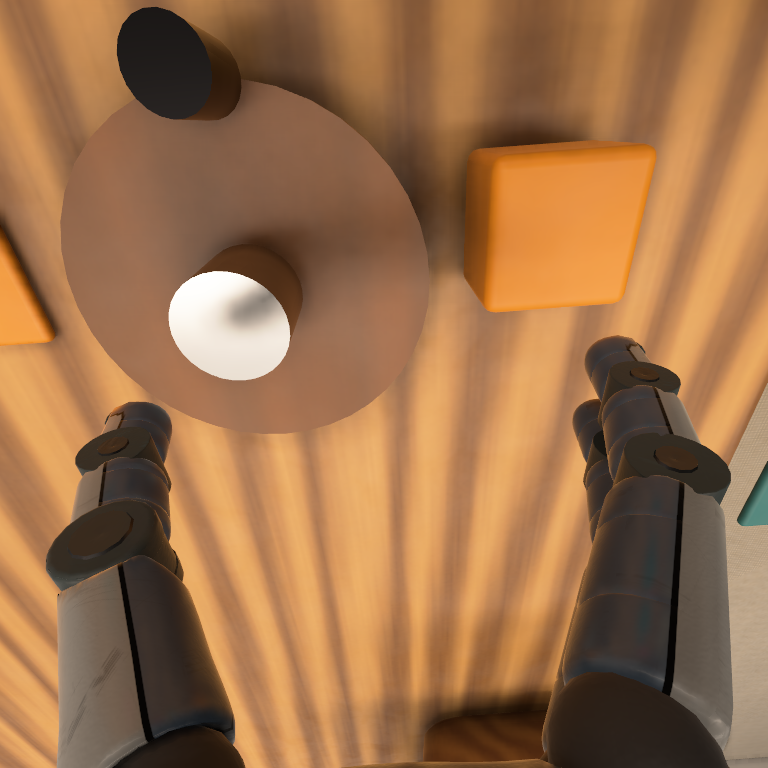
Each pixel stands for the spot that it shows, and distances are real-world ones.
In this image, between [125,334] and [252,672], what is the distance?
37.3 centimetres

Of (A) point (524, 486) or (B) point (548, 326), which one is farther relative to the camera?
(A) point (524, 486)

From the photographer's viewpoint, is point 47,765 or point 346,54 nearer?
point 346,54

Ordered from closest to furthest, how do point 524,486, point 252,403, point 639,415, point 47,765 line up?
point 639,415, point 252,403, point 524,486, point 47,765

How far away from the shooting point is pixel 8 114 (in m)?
0.18

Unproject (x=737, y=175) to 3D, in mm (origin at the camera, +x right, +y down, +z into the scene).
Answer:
(167, -98, 202)

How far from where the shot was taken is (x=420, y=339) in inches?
9.41

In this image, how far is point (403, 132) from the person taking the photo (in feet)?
0.61

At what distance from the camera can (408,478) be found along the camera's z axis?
0.29 metres

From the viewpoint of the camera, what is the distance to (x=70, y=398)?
249mm

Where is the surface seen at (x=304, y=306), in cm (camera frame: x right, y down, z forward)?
(-3.7, -3.6, 19.8)

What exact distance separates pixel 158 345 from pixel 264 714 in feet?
1.50

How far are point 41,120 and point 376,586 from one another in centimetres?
35.6

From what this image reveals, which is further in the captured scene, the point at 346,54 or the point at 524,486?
the point at 524,486

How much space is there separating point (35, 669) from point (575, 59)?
0.61m

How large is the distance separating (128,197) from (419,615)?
37.3 centimetres

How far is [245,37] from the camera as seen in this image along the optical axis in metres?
0.17

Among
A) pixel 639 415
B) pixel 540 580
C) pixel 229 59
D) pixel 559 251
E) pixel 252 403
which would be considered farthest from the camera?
pixel 540 580

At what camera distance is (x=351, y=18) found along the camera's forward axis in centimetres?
16.6

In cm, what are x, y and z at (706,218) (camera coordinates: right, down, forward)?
(15.9, -8.2, 21.1)

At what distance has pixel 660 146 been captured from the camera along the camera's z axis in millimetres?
194

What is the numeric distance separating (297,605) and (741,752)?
14.593ft

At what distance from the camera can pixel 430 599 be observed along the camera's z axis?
367 mm
